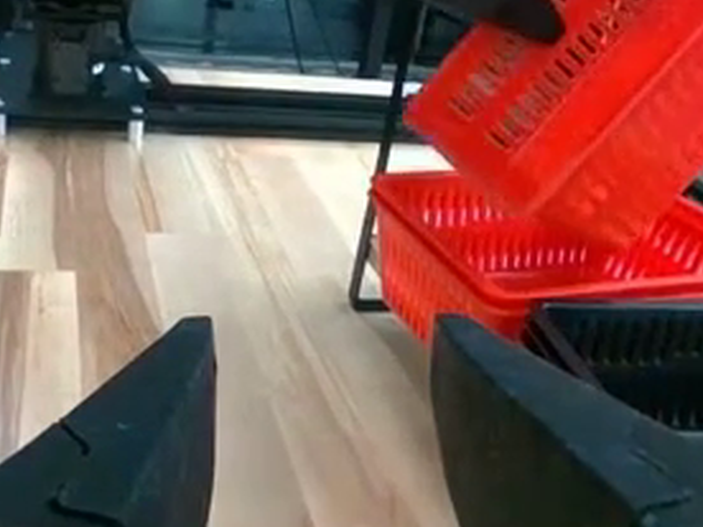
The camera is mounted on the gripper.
The 3D distance between the spot at pixel (8, 344) and the spot at pixel (161, 258) comes to 12 centimetres.
Measured from the camera, the spot at pixel (263, 189) is 60 centimetres away.
From the viewpoint of this photo, the spot at pixel (8, 161) is 56 centimetres away.
The image puts the spot at pixel (161, 258) at a depth of 49 centimetres.
The range from the camera to the spot at pixel (39, 189) is 53 centimetres.
The spot at pixel (462, 291) is at a depth of 32 centimetres.
The vector from the spot at pixel (8, 161) to the spot at pixel (263, 189) has a length of 18 centimetres.
The spot at pixel (227, 174) has a depth from the camera of 61 centimetres.
